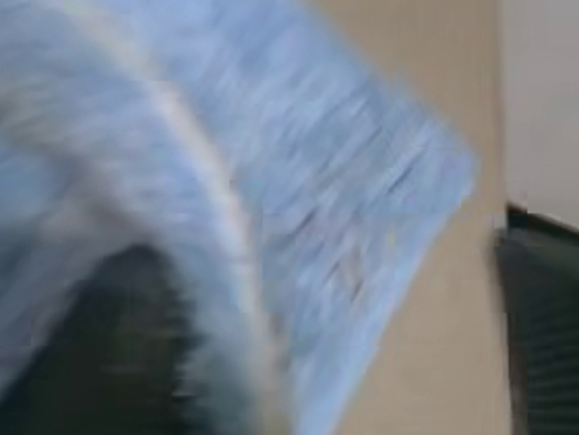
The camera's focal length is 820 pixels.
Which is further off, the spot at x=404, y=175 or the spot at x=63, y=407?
spot at x=404, y=175
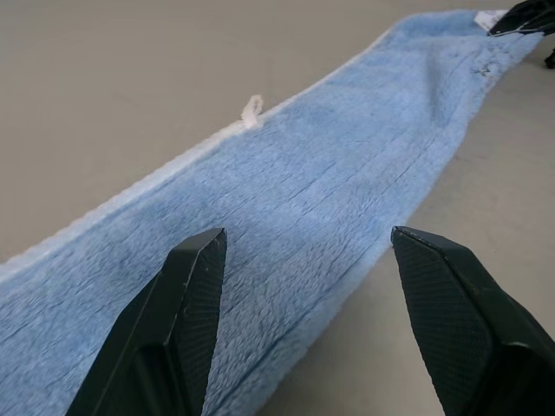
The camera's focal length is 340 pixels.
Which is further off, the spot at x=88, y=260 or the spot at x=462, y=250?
spot at x=88, y=260
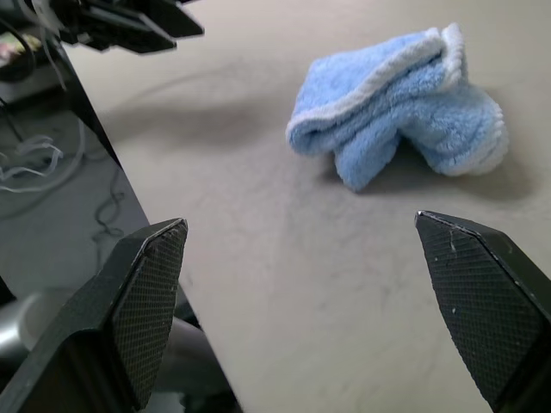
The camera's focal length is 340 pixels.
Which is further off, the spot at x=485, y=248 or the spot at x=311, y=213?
spot at x=311, y=213
